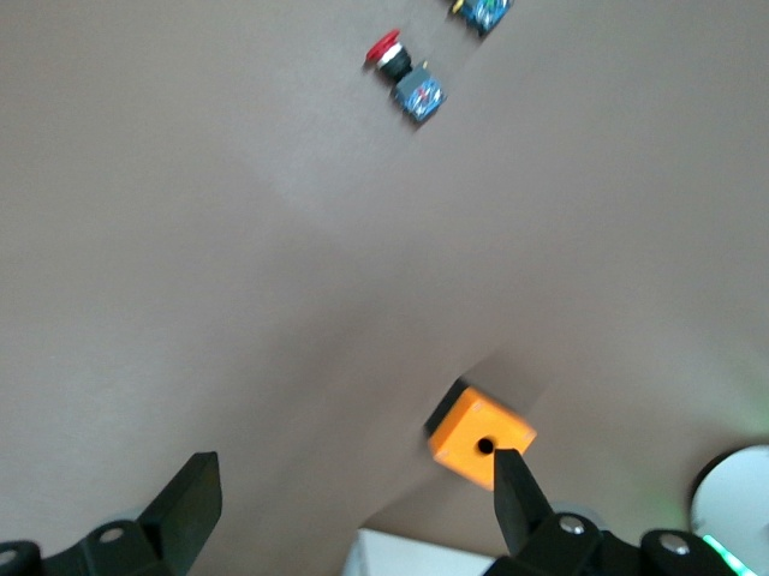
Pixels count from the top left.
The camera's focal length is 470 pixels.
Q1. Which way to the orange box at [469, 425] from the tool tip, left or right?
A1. The answer is right.

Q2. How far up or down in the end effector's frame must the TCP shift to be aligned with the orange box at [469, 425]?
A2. You'd move 4.2 in down.

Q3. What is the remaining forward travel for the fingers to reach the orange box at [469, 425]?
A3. 11.2 in forward.

